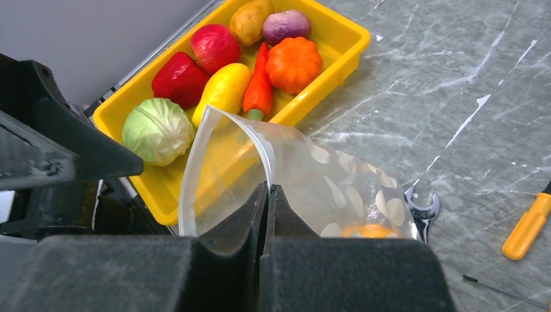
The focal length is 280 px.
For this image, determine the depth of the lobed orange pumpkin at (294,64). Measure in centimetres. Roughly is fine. It's 39 centimetres away.
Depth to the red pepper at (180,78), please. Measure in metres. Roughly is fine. Its depth is about 0.42 metres.
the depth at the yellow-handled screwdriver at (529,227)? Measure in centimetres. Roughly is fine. Its depth is about 29 centimetres.
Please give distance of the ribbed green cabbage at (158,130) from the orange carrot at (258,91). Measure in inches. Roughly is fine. roughly 6 inches
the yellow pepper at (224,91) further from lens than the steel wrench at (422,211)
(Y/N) Y
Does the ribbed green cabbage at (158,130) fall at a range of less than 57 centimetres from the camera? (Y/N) Y
